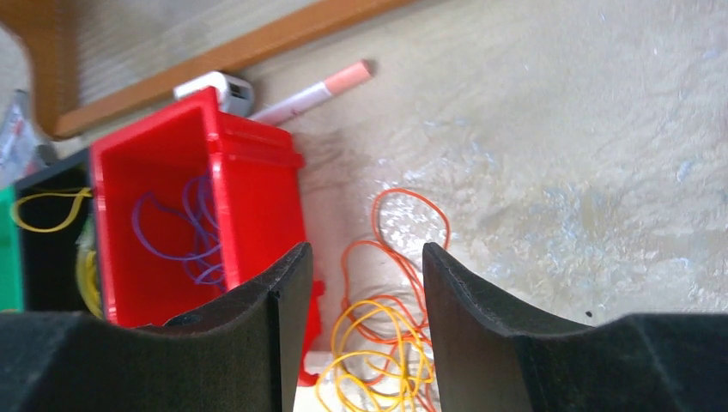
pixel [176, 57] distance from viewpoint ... 33.5 cm
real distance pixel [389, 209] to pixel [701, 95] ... 16.4 cm
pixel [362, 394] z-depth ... 24.5 cm
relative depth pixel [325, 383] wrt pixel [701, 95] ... 9.1 cm
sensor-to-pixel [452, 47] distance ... 22.0 cm
